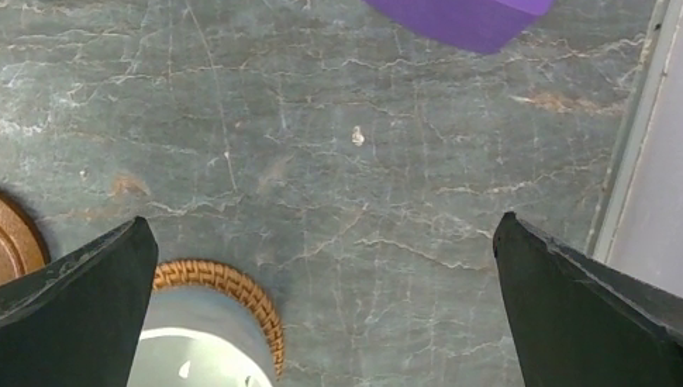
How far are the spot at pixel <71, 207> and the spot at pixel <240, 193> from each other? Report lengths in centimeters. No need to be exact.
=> Roughly 9 cm.
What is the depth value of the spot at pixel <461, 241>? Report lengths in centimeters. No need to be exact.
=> Roughly 35 cm.
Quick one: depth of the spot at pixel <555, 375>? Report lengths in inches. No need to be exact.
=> Roughly 5 in.
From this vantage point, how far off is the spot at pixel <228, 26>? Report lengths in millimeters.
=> Roughly 316 mm.
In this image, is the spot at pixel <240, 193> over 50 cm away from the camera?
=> No.
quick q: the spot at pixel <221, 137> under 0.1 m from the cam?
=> No.
